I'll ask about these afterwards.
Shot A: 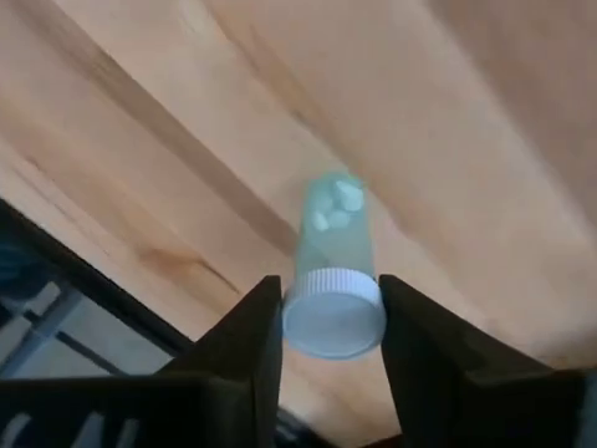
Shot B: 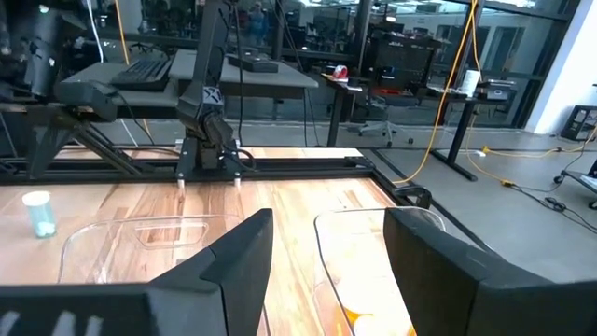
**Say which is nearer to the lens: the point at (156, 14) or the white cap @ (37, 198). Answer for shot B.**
the white cap @ (37, 198)

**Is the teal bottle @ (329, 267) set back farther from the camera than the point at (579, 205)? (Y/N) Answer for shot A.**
N

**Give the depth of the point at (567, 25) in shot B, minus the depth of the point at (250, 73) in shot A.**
390.0 centimetres

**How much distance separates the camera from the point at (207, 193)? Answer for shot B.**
57.0 centimetres

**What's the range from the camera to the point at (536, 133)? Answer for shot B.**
459.9 centimetres

